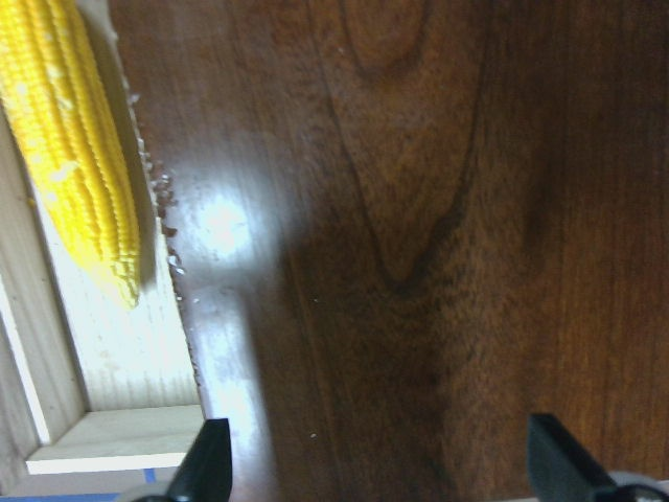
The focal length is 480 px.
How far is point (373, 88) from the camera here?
197mm

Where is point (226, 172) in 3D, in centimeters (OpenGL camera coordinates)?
(-4.7, 3.4, -20.4)

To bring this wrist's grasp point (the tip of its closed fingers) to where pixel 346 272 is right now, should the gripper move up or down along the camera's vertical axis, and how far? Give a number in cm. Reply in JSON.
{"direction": "up", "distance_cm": 4.9}

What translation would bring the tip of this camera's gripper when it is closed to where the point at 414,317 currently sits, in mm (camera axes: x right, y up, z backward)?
(23, 28, -61)

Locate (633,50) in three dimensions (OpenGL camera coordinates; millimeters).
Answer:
(120, 82, -195)

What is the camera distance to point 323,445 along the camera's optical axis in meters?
0.236

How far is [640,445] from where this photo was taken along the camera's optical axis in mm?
240

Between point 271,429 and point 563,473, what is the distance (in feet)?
0.480

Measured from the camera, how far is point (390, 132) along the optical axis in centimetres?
20.1

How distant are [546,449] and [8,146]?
324mm

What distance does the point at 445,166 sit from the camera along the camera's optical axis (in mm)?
205

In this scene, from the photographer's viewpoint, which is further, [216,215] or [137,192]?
[137,192]

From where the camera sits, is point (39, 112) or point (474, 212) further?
point (39, 112)

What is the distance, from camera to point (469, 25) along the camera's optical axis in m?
0.192

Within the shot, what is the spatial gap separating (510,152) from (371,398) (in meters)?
0.128

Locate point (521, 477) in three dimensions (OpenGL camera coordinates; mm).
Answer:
(92, -113, -243)

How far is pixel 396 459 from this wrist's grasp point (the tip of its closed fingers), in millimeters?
92

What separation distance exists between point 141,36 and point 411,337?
170mm

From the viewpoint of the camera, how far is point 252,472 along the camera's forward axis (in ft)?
0.785

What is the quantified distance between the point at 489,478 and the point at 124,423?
0.244 m

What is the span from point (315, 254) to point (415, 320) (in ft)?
0.181

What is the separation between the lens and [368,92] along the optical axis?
198mm

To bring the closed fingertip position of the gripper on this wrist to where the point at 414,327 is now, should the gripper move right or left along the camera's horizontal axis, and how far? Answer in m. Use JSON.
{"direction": "right", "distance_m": 0.023}

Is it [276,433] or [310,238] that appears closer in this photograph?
[310,238]

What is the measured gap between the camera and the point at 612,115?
0.660ft

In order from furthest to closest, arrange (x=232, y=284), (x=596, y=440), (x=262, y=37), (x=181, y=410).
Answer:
(x=181, y=410) > (x=596, y=440) > (x=232, y=284) > (x=262, y=37)

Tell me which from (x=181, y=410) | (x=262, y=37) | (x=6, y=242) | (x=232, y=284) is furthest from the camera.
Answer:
(x=181, y=410)
